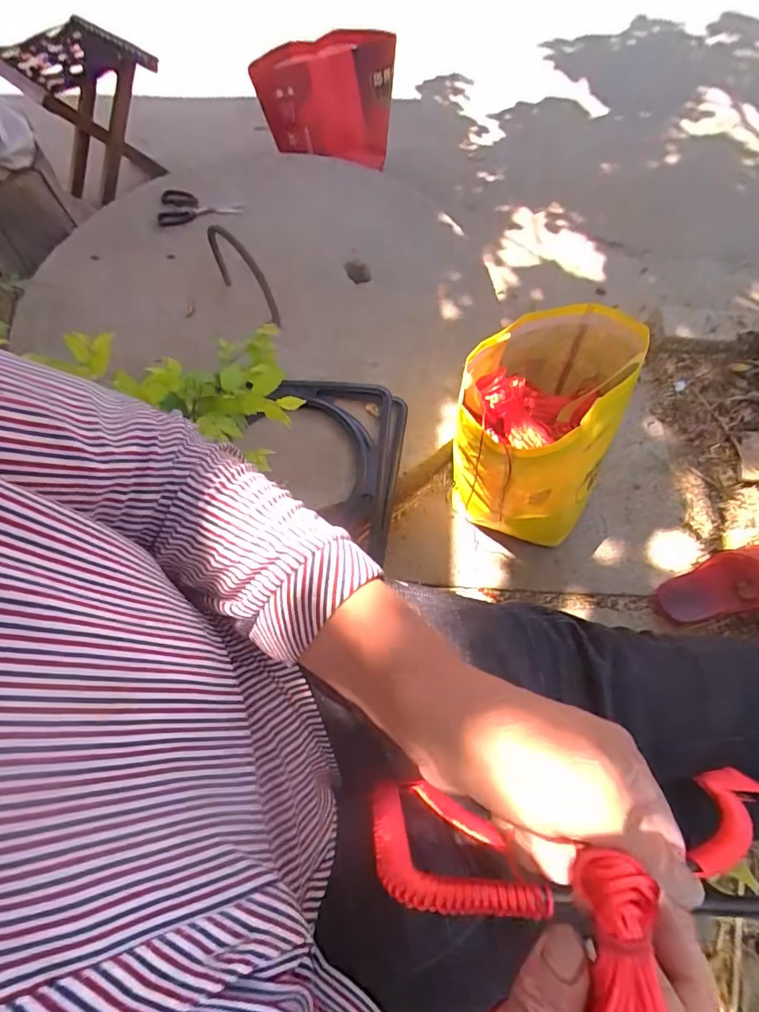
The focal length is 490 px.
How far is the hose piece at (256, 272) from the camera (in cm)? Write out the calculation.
Edge pixels: (210, 225), (279, 328)
Actual size ≈ 23.7 cm
Apparent size = sqrt((279 - 210)^2 + (328 - 225)^2) = 124 px
Depth = focal length * actual size / apparent size = 490 * 23.7 / 124 = 93.7 cm
